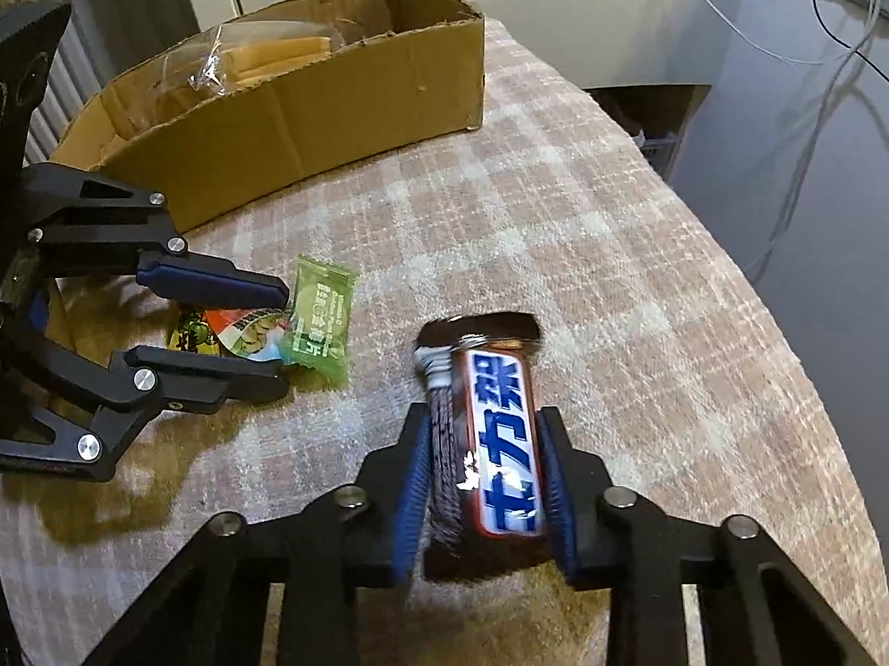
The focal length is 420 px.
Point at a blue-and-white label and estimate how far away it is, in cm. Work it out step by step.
Location: (500, 403)
Opposite edges: (472, 446), (534, 440)
Size in pixels = sqrt((534 - 472)^2 + (446 - 440)^2) = 62 px
Physical size: about 1.6 cm
Depth = focal length * physical size / size in pixels = 420 * 1.6 / 62 = 10.8 cm
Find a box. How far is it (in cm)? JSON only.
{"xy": [406, 84], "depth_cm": 17.0}
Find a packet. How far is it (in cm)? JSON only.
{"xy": [315, 341], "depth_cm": 13.5}
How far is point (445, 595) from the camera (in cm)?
10.1
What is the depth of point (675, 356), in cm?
13.9
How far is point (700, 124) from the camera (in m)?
0.57
